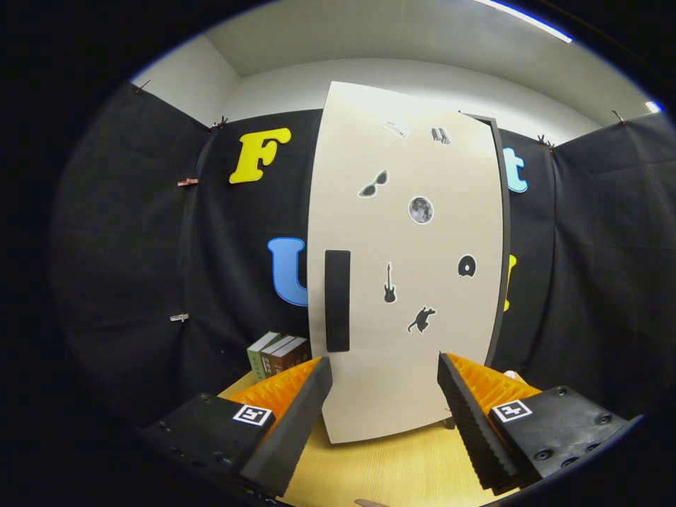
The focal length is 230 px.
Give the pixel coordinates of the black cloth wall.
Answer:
(132, 267)

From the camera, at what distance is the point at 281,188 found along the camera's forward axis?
2.940ft

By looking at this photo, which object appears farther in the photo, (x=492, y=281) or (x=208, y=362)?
(x=208, y=362)

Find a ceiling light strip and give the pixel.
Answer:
[526, 17]

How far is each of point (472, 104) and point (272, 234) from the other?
1.34 metres

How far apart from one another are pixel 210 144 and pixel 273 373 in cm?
117.4

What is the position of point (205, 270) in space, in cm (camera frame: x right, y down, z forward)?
(-60.8, 7.9, 92.1)

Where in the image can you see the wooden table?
(386, 468)

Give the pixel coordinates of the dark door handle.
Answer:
(336, 300)

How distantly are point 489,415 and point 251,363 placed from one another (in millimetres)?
665

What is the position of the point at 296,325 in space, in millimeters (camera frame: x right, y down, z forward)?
(-179, 334, 900)

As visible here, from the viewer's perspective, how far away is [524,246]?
0.84 m

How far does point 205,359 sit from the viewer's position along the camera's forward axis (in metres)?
0.87

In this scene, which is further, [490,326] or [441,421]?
[441,421]

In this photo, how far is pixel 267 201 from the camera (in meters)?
0.90

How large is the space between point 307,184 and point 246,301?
593 millimetres

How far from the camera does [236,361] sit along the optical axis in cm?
91.7

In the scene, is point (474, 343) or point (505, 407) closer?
point (505, 407)

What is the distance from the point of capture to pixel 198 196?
0.90m

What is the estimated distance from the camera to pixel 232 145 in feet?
3.01

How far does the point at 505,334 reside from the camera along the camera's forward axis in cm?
85.3

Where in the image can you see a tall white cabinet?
(407, 282)
